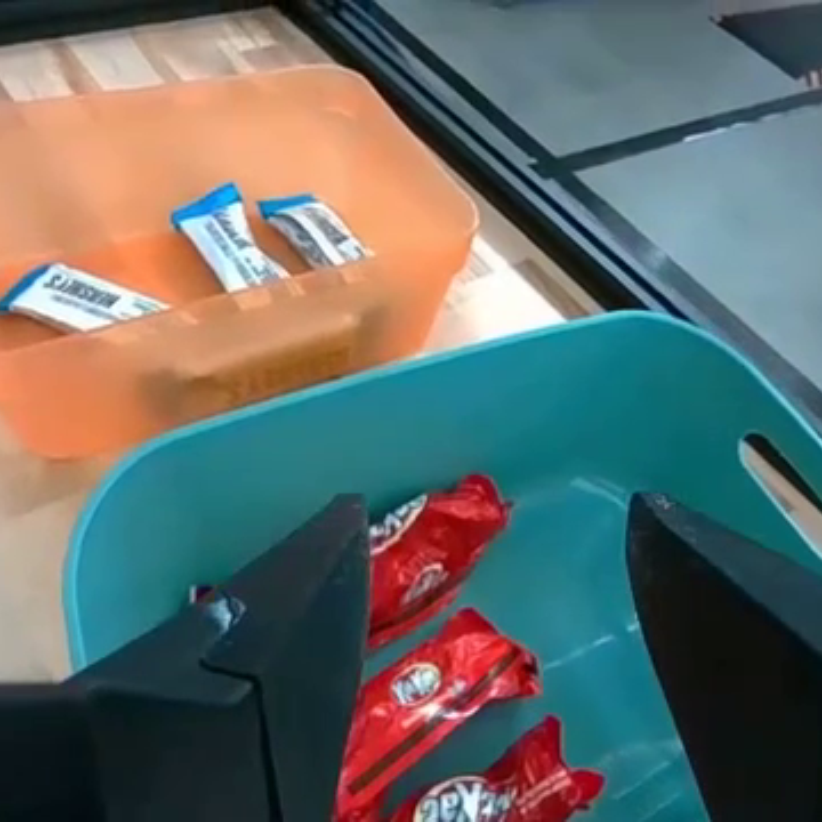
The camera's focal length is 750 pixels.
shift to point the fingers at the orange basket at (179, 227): Left: 128 mm, up: 15 mm
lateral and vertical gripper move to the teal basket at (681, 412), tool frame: Right: 70 mm, down: 37 mm
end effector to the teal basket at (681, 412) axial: 147 mm
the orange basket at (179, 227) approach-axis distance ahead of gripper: 235 mm
